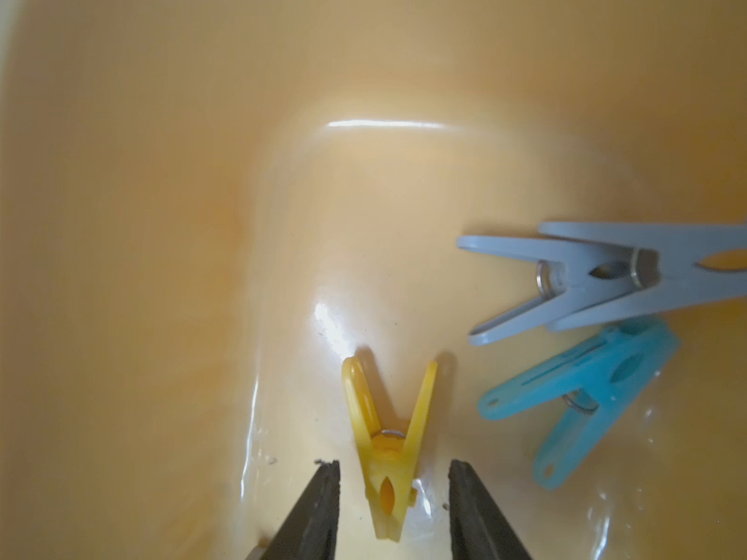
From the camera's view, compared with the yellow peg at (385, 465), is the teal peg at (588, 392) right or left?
right

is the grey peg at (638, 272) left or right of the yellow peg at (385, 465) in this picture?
right

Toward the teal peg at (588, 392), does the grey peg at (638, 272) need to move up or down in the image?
down

